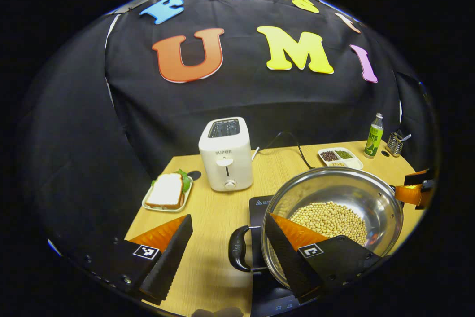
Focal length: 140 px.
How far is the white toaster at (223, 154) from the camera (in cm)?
31.1
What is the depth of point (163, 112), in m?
0.535
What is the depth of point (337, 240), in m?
0.065
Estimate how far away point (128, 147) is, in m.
0.549
